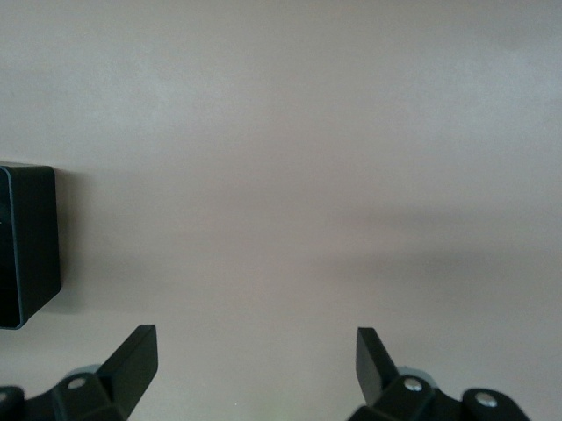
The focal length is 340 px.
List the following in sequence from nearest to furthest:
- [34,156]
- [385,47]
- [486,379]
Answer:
[385,47] → [34,156] → [486,379]

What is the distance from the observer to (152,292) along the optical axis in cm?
58.1

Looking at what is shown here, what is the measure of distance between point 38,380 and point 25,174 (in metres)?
0.401

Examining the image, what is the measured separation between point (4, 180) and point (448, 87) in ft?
2.286

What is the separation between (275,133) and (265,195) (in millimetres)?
97

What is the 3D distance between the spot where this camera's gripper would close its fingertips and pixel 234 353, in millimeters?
483

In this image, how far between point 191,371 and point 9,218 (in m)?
0.399

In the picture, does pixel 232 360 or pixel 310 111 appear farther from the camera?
pixel 232 360

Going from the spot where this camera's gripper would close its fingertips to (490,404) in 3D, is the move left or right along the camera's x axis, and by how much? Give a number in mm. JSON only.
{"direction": "right", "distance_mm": 68}

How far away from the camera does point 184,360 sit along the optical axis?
605 millimetres

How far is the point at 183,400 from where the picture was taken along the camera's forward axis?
62.1 cm

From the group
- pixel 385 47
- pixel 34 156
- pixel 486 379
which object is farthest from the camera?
pixel 486 379

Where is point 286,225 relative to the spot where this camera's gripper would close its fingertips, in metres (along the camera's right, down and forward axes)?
(0.016, -0.037, 0.390)

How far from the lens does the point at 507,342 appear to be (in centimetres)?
58.5

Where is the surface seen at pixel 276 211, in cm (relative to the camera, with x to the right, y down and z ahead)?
(-1.1, 0.0, 54.9)

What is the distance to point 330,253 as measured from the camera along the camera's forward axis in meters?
0.561

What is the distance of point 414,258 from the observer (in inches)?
22.03

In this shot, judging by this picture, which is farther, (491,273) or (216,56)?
(491,273)

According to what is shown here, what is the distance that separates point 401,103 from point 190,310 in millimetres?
484

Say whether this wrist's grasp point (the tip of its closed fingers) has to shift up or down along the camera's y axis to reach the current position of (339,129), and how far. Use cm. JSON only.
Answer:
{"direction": "up", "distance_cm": 18.7}

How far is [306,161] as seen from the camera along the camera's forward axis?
53.3 cm

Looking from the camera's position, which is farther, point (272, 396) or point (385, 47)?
point (272, 396)

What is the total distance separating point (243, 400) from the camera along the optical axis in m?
0.619

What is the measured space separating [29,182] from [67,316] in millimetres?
253

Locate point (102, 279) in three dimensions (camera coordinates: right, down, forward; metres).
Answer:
(-0.310, 0.116, 0.578)

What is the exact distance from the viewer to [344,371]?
0.603m

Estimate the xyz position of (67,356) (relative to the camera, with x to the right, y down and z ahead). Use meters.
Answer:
(-0.391, 0.262, 0.609)
